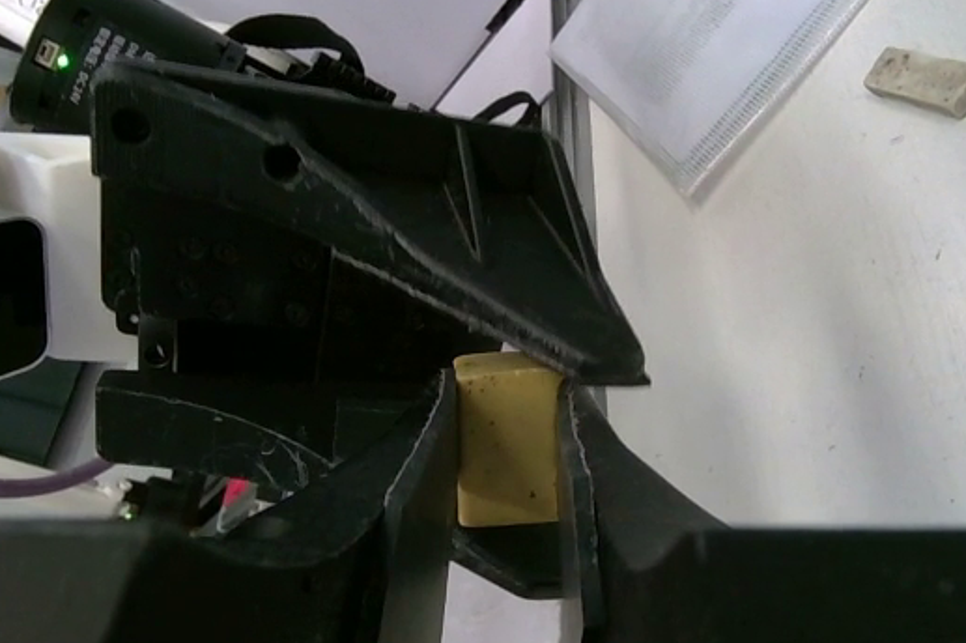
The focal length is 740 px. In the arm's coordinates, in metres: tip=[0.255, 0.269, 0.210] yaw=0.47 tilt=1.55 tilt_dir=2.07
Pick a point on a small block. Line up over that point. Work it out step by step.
Small block: at (509, 391)
Where the gripper would land: (959, 577)
Gap right in the image ≈ 0.008 m (measured in the arm's xy plane; from this camera angle, the point appears left of the landing spot)
Gap up in the image ≈ -0.006 m (measured in the arm's xy plane; from this camera angle, the point appears above the landing spot)
Image right, in the arm's axes = (cos(yaw), sin(yaw)) = (cos(0.47), sin(0.47)) = (0.892, 0.453)
Image up, in the arm's axes = (-sin(yaw), cos(yaw)) = (-0.453, 0.892)
Move = gap right × image right + gap up × image up = 0.008 × (0.892, 0.453) + (-0.006) × (-0.453, 0.892) = (0.010, -0.002) m
New position = tip + move = (0.255, 0.269) + (0.010, -0.002) = (0.265, 0.267) m
Length of the move = √(0.010² + (-0.002)²) = 0.010 m
Lined up before the move (within 0.02 m)? 0.010 < 0.02, so yes
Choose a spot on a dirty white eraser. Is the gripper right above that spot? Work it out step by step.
Dirty white eraser: at (937, 83)
Where the gripper would land: (959, 577)
Gap right in the image ≈ 0.065 m (measured in the arm's xy plane; from this camera angle, the point appears left of the landing spot)
Gap up in the image ≈ 0.192 m
Image right, in the arm's axes = (cos(yaw), sin(yaw)) = (cos(0.47), sin(0.47)) = (0.892, 0.453)
Image up, in the arm's axes = (-sin(yaw), cos(yaw)) = (-0.453, 0.892)
Move = gap right × image right + gap up × image up = 0.065 × (0.892, 0.453) + 0.192 × (-0.453, 0.892) = (-0.029, 0.201) m
New position = tip + move = (0.255, 0.269) + (-0.029, 0.201) = (0.226, 0.470) m
Length of the move = √((-0.029)² + 0.201²) = 0.203 m
Lined up (within 0.02 m)? 0.203 ≥ 0.02, so no
